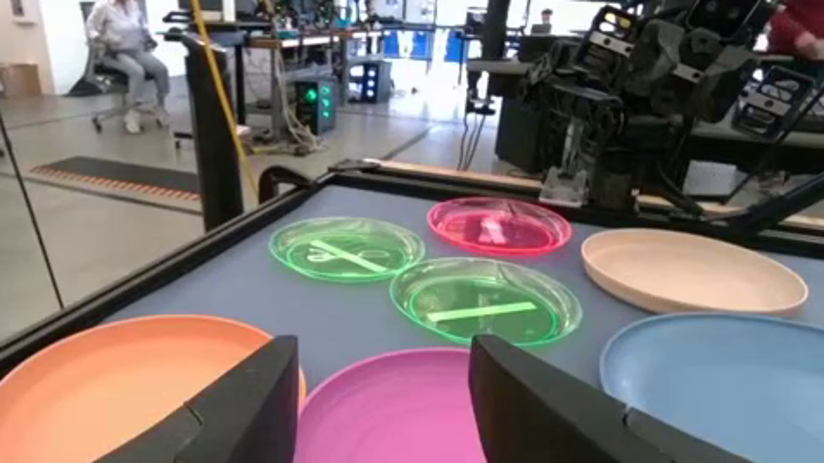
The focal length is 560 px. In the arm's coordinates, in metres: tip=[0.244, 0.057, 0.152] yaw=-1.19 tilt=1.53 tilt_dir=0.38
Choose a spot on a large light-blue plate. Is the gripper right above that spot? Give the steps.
Large light-blue plate: at (764, 384)
Going straight down, the gripper lands: below the picture
Offset right in the picture ~ 0.287 m
Offset up in the picture ~ 0.230 m
Picture right, in the arm's axes = (cos(yaw), sin(yaw)) = (cos(-1.19), sin(-1.19)) = (0.372, -0.928)
Picture up, in the arm's axes = (-sin(yaw), cos(yaw)) = (0.928, 0.372)
Move = offset right * picture right + offset up * picture up = 0.287 * (0.372, -0.928) + 0.230 * (0.928, 0.372) = (0.320, -0.181) m
Target = tip + move = (0.244, 0.057) + (0.320, -0.181) = (0.564, -0.124) m
Length of the move = sqrt(0.320**2 + (-0.181)**2) = 0.368 m
Lined up (within 0.02 m)? 0.368 >= 0.02, so no
